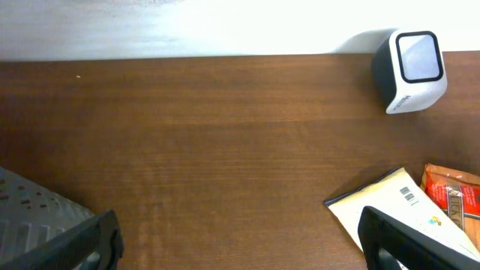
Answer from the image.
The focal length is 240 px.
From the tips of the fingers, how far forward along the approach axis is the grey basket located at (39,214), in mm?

93

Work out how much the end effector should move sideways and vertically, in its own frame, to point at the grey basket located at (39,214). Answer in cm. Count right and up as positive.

[-18.2, -8.7]

